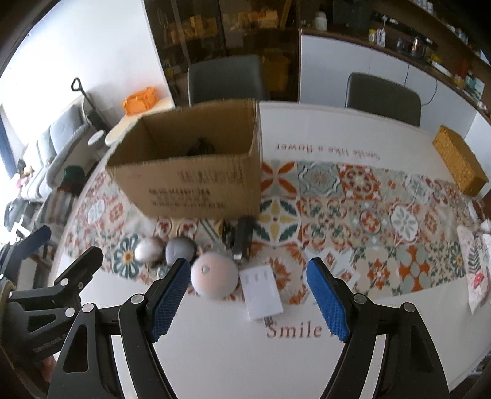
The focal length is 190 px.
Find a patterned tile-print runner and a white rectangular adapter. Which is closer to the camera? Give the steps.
Patterned tile-print runner: pixel (352, 196), depth ≈ 33.4 cm
White rectangular adapter: pixel (264, 292), depth ≈ 24.6 cm
Comparison: 24.6 < 33.4
Answer: white rectangular adapter
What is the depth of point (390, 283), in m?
0.235
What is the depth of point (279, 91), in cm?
105.4
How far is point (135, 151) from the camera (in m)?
0.297
